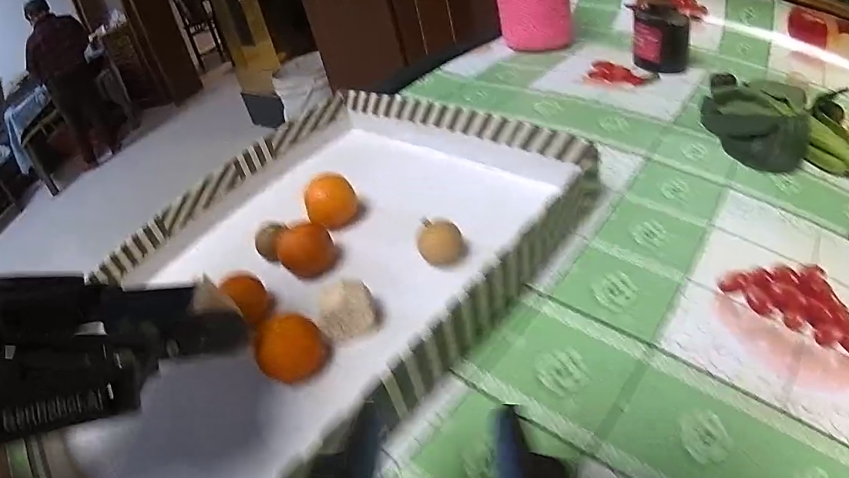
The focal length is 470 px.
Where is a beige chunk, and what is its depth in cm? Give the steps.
Position in the image: (346, 305)
Edges: (336, 281), (354, 338)
Apparent size = √((354 − 336)² + (338 − 281)²) = 60 px
Physical size ≈ 2.8 cm
Distance from the camera = focal length × physical size ÷ apparent size = 470 × 2.8 ÷ 60 = 21.9 cm
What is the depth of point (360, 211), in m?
0.296
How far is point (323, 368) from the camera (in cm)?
21.8
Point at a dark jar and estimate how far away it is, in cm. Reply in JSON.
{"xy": [662, 31], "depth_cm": 34.6}
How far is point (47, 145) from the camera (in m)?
2.666
